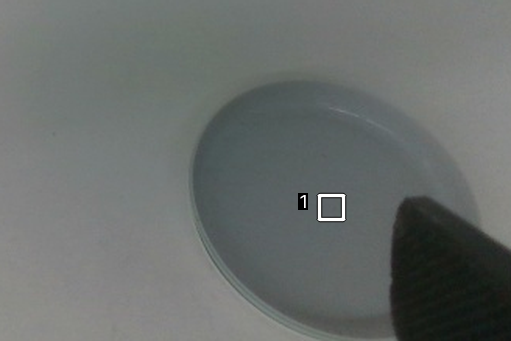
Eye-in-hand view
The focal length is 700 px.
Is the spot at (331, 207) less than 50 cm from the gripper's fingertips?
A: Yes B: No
A
